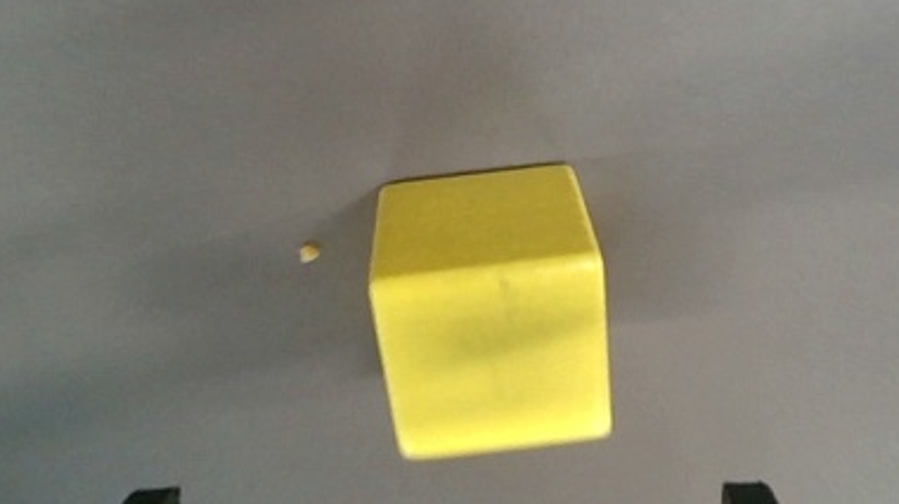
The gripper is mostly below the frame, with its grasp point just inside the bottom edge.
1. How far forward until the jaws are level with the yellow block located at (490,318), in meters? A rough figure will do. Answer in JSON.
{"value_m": 0.03}
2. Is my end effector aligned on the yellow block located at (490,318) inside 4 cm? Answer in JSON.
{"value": true}
